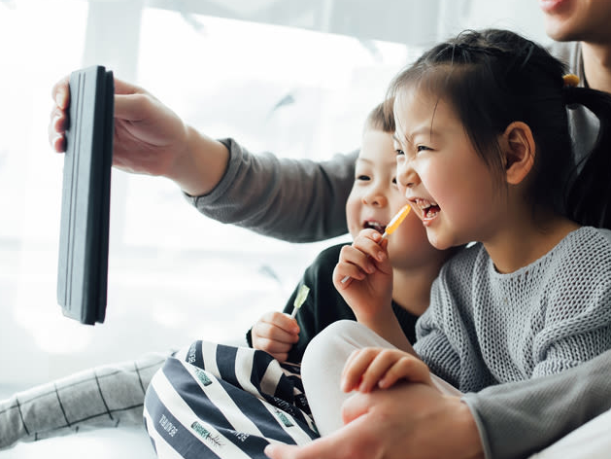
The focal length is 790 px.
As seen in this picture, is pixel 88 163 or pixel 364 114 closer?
pixel 88 163

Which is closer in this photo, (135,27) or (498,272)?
(498,272)

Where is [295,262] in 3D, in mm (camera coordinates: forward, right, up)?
(1668, -20, -69)

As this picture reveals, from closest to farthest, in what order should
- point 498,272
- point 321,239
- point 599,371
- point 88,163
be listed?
point 599,371
point 88,163
point 498,272
point 321,239

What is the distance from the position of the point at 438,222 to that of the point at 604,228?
0.20 m

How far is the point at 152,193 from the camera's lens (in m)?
1.54

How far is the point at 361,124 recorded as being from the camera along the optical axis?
167 centimetres

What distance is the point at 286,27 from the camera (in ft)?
5.28

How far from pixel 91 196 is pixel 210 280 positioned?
2.92 ft

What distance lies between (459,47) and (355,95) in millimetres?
784

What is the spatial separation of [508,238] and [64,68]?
934 mm

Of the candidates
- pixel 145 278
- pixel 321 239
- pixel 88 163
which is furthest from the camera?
pixel 145 278

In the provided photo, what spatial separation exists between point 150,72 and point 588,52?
83 centimetres

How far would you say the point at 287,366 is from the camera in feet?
3.00

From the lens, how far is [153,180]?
60.6 inches

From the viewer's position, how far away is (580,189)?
0.91 metres

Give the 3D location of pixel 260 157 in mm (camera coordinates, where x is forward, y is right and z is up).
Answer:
(1215, -67, 110)

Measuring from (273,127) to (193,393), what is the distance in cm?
92

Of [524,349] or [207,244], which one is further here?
[207,244]

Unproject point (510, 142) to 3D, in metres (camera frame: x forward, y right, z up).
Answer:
(0.84, 0.22, 0.09)

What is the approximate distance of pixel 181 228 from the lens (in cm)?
157

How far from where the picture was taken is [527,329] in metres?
0.80

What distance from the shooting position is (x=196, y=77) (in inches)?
60.9
